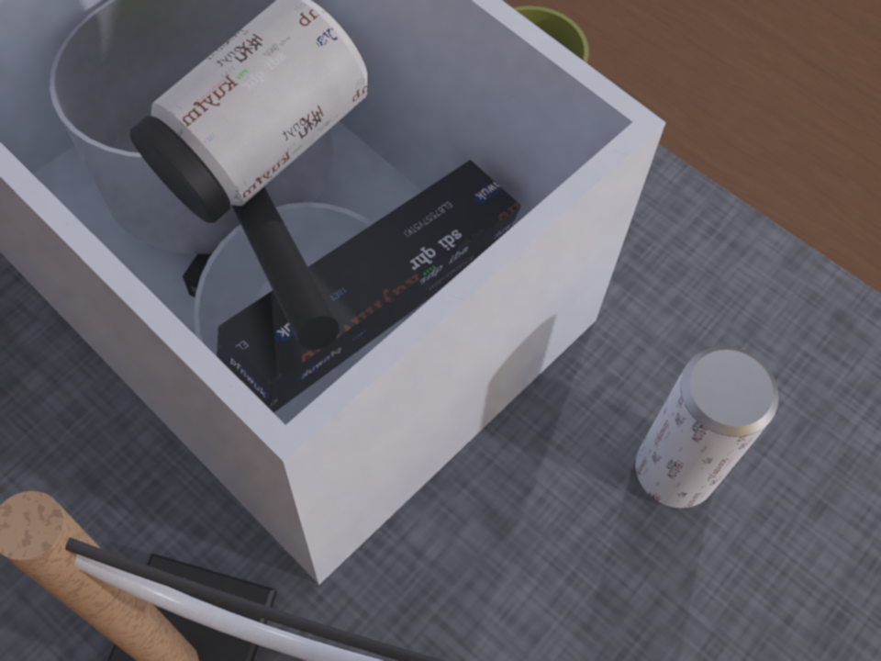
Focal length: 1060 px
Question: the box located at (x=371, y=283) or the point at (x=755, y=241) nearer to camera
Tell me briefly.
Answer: The box located at (x=371, y=283), it seems.

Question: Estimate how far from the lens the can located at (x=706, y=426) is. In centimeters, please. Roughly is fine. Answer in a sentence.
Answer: I'd estimate 57 cm.

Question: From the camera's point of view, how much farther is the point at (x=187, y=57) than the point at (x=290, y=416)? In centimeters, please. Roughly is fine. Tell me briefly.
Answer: Roughly 11 cm farther from the camera.

